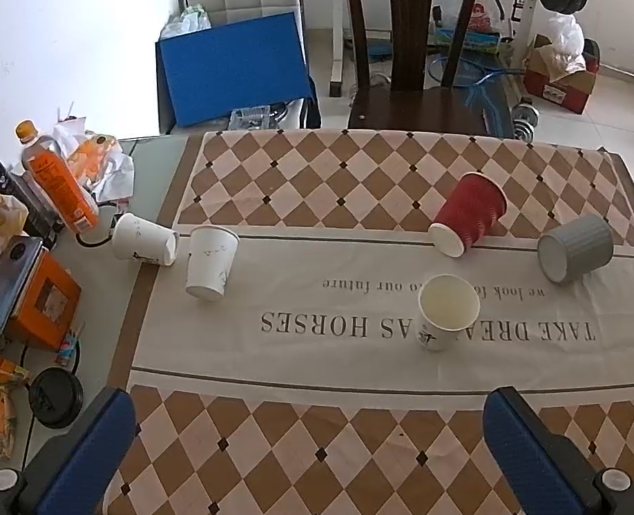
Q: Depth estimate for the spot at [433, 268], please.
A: 60.3 cm, roughly.
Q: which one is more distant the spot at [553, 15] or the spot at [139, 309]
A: The spot at [553, 15], by depth.
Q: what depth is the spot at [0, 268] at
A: It's about 48.7 cm away.
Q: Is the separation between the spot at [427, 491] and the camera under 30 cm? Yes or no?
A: no
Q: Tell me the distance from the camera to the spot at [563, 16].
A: Close to 164.1 cm.
